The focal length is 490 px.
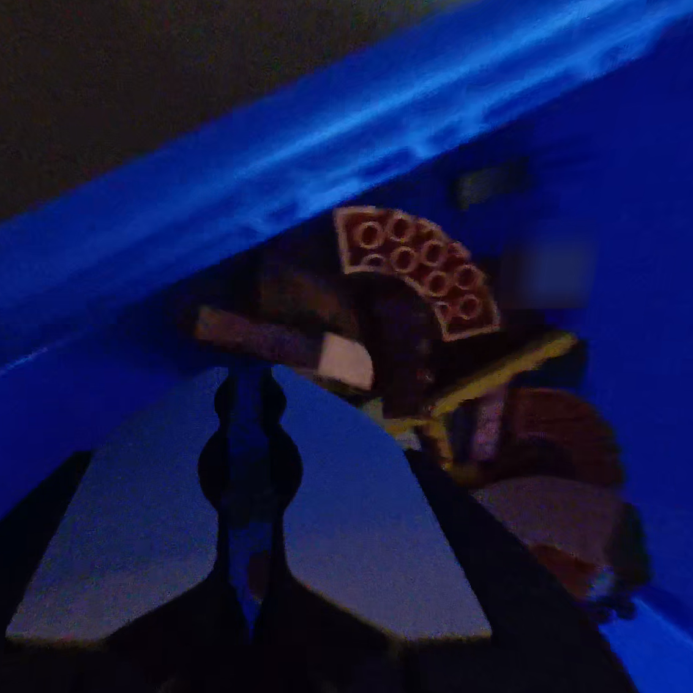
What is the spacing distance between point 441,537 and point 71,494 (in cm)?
6.1

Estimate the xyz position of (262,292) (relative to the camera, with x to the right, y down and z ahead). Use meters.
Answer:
(-0.023, -0.013, 0.129)

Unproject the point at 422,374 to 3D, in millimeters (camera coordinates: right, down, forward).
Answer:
(18, 9, 137)

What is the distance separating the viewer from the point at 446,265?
0.473 feet

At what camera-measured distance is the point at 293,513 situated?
7.8cm

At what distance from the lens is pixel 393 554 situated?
0.240 feet

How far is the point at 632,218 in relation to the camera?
138 mm

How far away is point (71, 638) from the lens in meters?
0.05

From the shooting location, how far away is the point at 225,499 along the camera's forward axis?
0.15 m

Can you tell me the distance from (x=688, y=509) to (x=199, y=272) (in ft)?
0.52

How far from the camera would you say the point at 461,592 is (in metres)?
0.07

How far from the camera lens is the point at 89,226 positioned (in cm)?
3.9

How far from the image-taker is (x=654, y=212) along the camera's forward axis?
13.4 centimetres

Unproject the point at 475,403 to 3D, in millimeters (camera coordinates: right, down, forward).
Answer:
(38, 20, 163)
